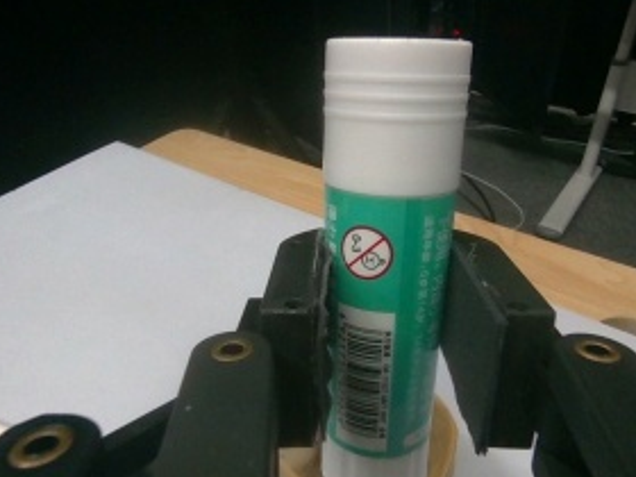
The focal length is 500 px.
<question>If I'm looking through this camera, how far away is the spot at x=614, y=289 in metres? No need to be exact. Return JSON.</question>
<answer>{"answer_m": 0.37}</answer>
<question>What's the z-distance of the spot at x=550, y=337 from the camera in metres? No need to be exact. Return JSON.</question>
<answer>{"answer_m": 0.07}</answer>
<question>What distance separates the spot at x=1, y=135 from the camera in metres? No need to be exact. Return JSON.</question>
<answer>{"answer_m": 0.83}</answer>
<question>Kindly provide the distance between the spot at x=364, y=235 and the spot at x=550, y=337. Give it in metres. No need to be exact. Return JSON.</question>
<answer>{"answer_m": 0.03}</answer>
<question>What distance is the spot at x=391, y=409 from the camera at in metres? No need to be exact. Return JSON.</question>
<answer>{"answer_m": 0.10}</answer>
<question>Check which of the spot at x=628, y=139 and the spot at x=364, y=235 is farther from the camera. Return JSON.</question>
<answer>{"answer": "spot at x=628, y=139"}</answer>
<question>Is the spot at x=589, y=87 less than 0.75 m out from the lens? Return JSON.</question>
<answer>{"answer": false}</answer>
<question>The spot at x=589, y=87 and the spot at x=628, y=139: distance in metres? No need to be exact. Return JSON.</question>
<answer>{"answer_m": 0.25}</answer>
